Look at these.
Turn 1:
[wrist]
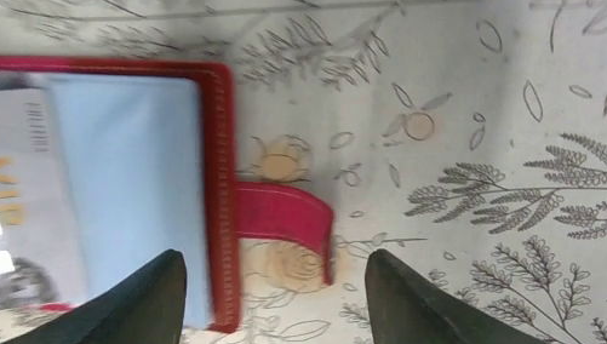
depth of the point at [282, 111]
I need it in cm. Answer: Depth: 17.7 centimetres.
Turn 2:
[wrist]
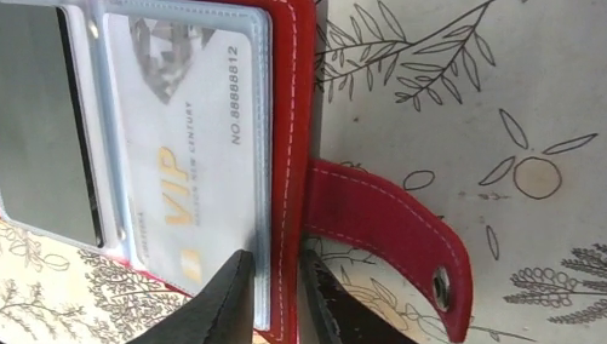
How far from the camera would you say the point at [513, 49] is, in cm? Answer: 10.5 centimetres.
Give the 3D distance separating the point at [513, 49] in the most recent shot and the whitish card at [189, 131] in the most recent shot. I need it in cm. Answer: approx 8.3 centimetres
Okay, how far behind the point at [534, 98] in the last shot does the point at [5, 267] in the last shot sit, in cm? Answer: The point at [5, 267] in the last shot is 15.5 centimetres farther back.
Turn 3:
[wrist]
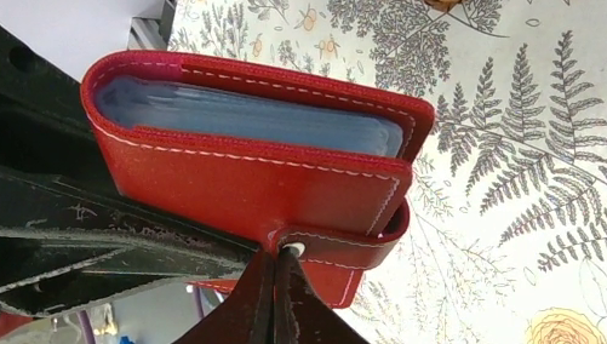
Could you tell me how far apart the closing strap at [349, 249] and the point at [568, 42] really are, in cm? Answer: They're about 15.6 centimetres apart.
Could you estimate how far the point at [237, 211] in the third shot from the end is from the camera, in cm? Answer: Close to 18.9 centimetres.
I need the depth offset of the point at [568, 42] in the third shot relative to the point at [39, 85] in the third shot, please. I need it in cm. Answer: Looks like 9.0 centimetres.
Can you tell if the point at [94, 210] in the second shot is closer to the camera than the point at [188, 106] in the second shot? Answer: No
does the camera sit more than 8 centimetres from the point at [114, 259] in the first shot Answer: Yes
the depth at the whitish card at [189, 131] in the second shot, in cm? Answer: Depth: 14.4 centimetres.
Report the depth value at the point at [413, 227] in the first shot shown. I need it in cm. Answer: That's 18.5 centimetres.
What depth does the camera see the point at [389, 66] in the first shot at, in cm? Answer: 16.8 centimetres from the camera.
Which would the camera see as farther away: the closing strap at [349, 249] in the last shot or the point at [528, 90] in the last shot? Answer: I think the point at [528, 90] in the last shot.
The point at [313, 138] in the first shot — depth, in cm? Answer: Close to 17.9 centimetres.
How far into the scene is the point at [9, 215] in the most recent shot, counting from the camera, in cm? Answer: The depth is 12.3 centimetres.
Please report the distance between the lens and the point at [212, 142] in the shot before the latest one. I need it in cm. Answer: It's roughly 14.1 centimetres from the lens.
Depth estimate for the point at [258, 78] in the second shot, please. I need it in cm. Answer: 12.7 centimetres.
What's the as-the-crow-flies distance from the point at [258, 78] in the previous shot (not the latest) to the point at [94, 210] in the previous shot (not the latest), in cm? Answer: About 9.1 centimetres, straight-line.
